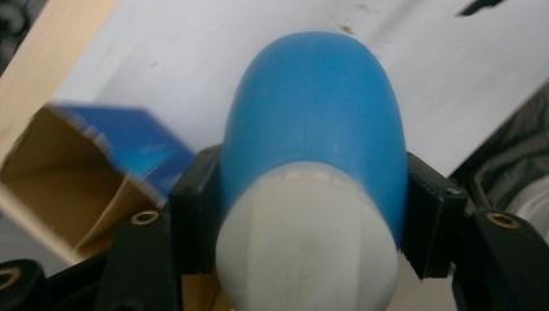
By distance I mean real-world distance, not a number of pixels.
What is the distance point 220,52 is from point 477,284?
382mm

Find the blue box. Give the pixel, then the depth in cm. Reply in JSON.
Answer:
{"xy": [110, 139], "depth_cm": 26.7}

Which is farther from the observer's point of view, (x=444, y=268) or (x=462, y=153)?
(x=462, y=153)

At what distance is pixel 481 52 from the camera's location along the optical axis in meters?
0.36

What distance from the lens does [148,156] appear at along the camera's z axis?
29.6cm

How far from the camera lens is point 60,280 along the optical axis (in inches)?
2.43

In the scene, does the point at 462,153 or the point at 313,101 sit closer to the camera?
the point at 313,101

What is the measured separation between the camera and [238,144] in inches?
3.11

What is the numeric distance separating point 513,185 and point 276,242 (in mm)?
588

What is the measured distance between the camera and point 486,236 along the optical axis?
0.200ft

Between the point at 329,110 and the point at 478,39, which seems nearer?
the point at 329,110

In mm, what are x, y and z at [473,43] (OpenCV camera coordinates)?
(256, -145, 360)

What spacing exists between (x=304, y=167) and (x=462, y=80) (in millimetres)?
403

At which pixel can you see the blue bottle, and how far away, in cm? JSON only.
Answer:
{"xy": [317, 110], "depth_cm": 7.5}

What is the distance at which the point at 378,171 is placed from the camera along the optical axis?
73 mm

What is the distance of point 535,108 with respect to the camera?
472mm

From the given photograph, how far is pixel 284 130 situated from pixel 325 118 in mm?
11

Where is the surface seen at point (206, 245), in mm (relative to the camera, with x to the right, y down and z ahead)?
(-18, 24, 74)

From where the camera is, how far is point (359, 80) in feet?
0.27
